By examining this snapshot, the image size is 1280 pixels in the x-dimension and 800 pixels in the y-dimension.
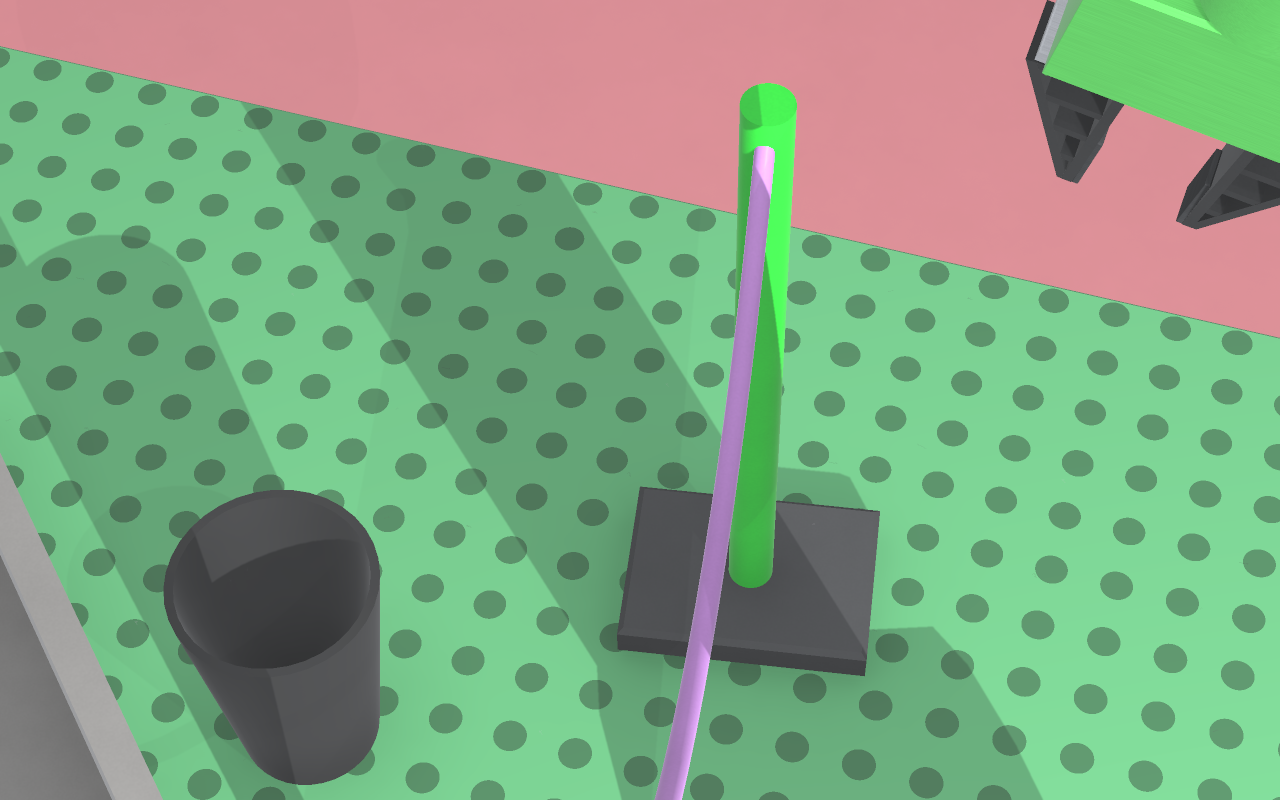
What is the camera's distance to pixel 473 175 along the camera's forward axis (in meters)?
1.001

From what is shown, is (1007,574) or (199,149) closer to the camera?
(1007,574)

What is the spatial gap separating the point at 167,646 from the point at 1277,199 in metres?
0.413

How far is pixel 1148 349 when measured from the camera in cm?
94.7

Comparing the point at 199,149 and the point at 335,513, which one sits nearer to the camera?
the point at 335,513

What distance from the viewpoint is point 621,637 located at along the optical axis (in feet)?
2.850

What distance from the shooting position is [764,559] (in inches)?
33.89

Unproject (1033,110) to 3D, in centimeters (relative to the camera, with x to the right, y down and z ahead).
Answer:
(34.0, -25.0, 215.4)

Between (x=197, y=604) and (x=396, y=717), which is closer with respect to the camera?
(x=197, y=604)

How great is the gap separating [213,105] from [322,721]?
1.056 feet

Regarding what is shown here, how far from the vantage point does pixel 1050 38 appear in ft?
2.274

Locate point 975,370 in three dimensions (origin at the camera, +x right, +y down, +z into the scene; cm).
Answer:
(12.7, -1.1, 94.3)

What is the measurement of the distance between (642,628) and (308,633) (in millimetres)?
115

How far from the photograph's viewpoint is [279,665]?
0.868 metres

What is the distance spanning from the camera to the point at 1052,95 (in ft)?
2.345

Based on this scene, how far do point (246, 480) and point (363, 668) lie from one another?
0.479 ft

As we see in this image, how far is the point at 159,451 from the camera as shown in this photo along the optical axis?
929 mm
